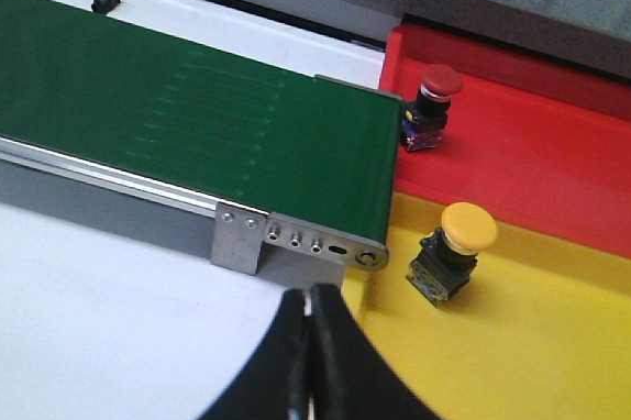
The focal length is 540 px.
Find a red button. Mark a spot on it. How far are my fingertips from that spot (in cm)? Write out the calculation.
Where the fingertips would meet: at (321, 330), depth: about 11.7 cm
Red button: at (441, 79), depth: about 46.1 cm
Forward = object depth - fingertip depth = 46.1 - 11.7 = 34.4 cm
Right of the fingertips: about 11.1 cm
Down from the fingertips: about -11.9 cm
Distance = sqrt(forward^2 + right^2 + down^2) = sqrt(34.4^2 + 11.1^2 + (-11.9)^2) = 38.1 cm
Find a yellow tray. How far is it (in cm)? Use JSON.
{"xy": [539, 362], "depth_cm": 38.3}
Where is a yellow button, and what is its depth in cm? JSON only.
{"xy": [468, 227], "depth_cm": 35.4}
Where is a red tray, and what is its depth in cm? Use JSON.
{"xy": [551, 145], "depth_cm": 54.9}
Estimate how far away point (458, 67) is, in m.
0.601
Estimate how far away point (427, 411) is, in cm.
7.0
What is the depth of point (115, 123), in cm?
36.7
